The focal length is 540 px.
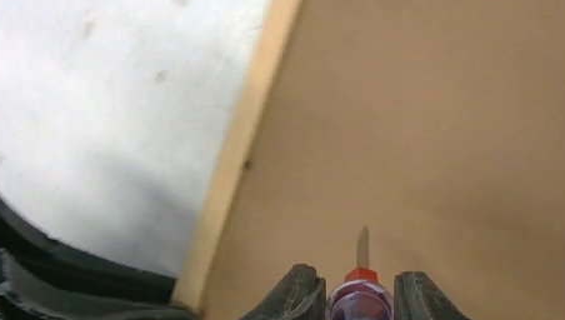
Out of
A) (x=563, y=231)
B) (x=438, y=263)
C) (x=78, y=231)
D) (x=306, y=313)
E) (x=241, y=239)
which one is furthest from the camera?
(x=78, y=231)

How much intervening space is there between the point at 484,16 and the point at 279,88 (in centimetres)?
11.6

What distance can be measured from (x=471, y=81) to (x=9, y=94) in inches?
11.46

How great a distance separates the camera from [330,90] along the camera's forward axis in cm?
30.1

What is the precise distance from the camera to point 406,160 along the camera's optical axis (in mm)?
283

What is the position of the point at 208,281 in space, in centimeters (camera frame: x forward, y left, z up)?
(32.1, 4.2, -7.1)

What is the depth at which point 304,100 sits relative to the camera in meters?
0.31

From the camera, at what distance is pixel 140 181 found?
34.5 cm

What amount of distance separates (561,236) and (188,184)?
0.694ft

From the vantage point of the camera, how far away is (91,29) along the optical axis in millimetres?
361

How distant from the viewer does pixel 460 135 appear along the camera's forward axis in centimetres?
27.3

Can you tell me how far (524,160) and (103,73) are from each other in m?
0.25

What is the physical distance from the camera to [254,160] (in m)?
0.32

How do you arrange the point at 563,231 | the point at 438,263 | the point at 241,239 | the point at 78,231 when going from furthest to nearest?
the point at 78,231 → the point at 241,239 → the point at 438,263 → the point at 563,231

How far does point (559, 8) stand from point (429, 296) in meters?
0.21

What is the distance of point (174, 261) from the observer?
335 millimetres

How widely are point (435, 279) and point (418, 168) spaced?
6.0 cm

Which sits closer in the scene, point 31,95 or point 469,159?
point 469,159

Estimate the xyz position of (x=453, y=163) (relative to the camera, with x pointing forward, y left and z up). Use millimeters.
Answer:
(274, -89, -1)

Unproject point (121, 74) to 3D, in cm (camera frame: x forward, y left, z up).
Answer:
(35.2, 9.5, 5.1)

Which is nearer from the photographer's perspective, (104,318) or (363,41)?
(104,318)

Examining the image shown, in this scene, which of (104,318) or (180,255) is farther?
(180,255)

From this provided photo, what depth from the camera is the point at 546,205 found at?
255 millimetres
